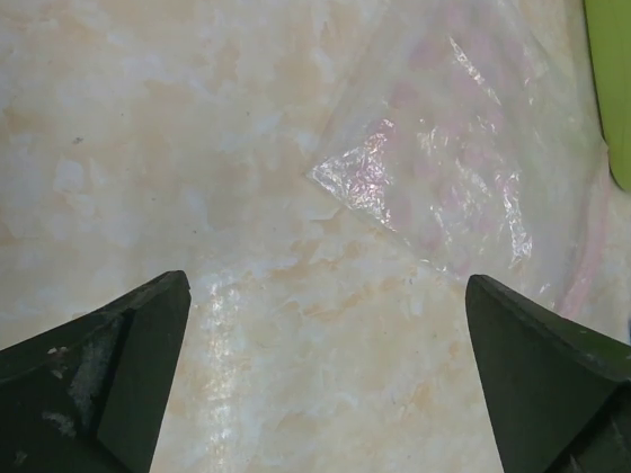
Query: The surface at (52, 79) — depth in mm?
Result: Roughly 239 millimeters from the viewpoint.
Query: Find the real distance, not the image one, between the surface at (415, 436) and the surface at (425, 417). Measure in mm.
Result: The distance is about 16 millimeters.
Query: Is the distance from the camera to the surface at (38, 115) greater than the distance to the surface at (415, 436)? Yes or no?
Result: No.
